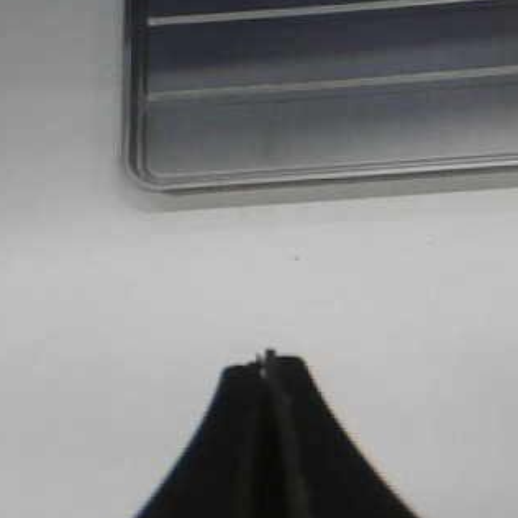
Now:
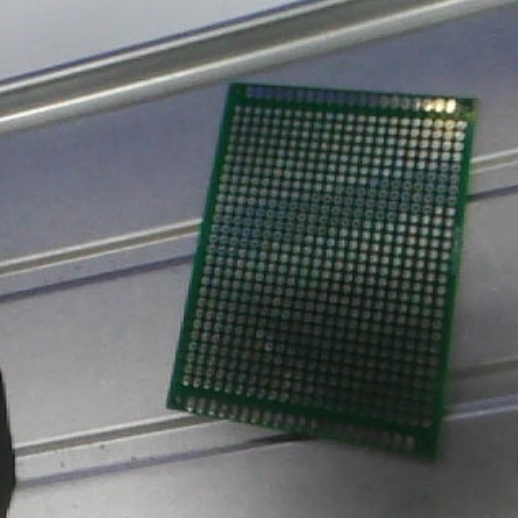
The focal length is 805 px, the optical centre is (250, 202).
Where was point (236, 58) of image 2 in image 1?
out of view
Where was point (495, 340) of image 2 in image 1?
[427, 65]
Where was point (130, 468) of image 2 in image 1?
[243, 103]
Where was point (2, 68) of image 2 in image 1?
out of view
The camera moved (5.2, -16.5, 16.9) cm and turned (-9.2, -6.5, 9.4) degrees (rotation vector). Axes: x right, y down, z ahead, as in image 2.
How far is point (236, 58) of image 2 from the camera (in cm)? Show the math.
In image 1: out of view, so can't triangulate
Depth by eye ≈ 20.7 cm
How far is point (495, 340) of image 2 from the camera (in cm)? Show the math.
In image 1: (427, 65)
Lens distortion: small
Corrected for the turn = (427, 65) rotated by (9.2, 6.5, -9.4) degrees = (498, -117)
Shift in y = -117 − 340 = -457 px
Pixels from centre = -117 − 202 = -319 px
Depth = (focal length × move down − pixels from centre × move ahead) / shift = (805 × (-16.5) − (-319) × 16.9) / (-457) = (-13282.5 − (-5391.1)) / (-457) = -7891.4 / (-457) = 17.3 cm
